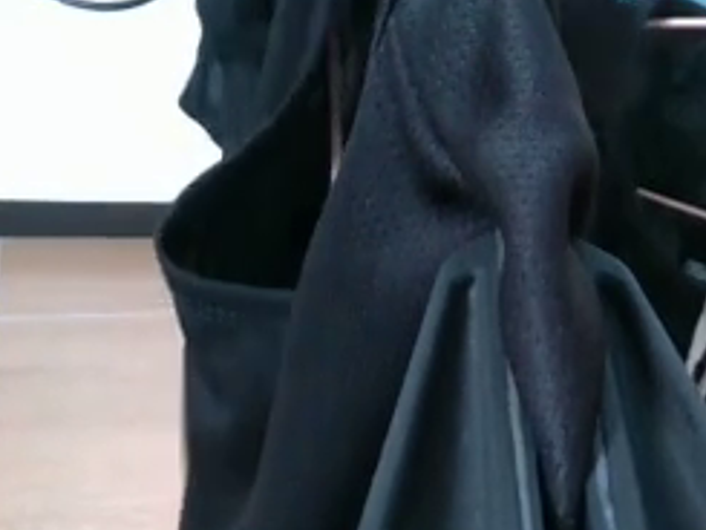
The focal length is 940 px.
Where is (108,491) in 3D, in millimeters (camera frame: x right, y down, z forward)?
(-345, 328, 1369)

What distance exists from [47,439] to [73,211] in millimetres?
536

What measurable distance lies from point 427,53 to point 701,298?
17.24 inches

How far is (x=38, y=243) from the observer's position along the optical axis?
1.818 m

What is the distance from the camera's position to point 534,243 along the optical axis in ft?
0.373

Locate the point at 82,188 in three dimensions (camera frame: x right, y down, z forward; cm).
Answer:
(-50.2, -14.1, 184.7)

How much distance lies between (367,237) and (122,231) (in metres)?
1.780

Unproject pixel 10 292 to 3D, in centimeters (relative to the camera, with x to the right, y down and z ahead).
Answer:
(-58.4, 5.1, 169.2)

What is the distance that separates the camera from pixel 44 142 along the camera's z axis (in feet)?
5.943

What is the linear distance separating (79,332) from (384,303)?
157.5 centimetres

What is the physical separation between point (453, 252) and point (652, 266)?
431 mm

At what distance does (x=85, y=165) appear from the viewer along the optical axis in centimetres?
183.5

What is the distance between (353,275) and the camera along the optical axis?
0.135 metres

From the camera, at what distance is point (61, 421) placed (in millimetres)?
1464

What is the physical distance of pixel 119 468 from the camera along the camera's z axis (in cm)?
140.8

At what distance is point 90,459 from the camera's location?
4.641ft

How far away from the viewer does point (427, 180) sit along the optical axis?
0.425 ft
